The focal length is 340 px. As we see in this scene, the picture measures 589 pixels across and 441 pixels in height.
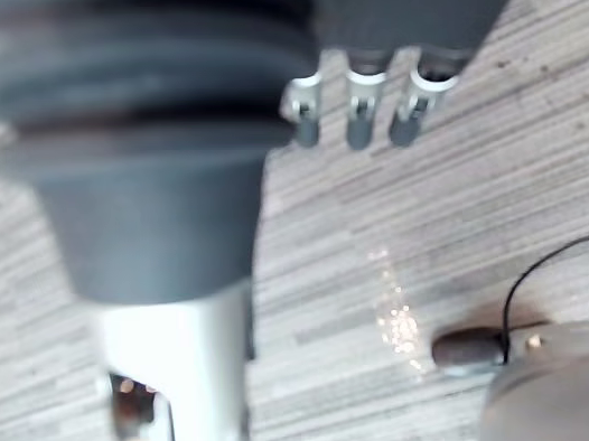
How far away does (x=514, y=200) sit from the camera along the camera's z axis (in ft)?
1.662

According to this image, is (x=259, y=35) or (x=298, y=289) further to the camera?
(x=298, y=289)

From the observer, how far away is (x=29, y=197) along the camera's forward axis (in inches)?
42.37

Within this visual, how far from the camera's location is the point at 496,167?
0.527 metres

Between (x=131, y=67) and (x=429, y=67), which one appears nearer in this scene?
(x=131, y=67)

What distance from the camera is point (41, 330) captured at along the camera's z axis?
896mm

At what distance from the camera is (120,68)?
2.41 inches

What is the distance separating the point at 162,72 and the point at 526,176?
23.18 inches

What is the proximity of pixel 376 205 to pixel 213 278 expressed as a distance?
55.1cm

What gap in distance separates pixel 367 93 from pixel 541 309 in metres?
0.486

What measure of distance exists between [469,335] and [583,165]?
0.997 feet

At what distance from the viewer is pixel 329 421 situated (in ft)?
1.890

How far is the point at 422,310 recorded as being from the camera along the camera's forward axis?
53.1 cm

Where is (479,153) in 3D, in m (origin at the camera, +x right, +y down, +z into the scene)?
(0.305, -0.110, 0.542)

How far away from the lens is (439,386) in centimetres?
52.3

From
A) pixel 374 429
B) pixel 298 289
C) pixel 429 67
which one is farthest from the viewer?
pixel 298 289

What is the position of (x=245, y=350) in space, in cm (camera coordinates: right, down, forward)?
(-1.1, 2.8, 7.4)

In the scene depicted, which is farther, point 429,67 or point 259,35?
point 429,67

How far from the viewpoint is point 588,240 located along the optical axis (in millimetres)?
457

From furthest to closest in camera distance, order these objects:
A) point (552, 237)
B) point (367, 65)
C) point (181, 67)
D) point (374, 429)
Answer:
1. point (374, 429)
2. point (552, 237)
3. point (367, 65)
4. point (181, 67)

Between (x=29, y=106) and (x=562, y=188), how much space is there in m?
0.614

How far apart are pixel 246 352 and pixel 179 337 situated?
0.91 inches

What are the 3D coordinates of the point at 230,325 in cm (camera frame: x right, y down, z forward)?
(-1.3, 2.1, 6.8)
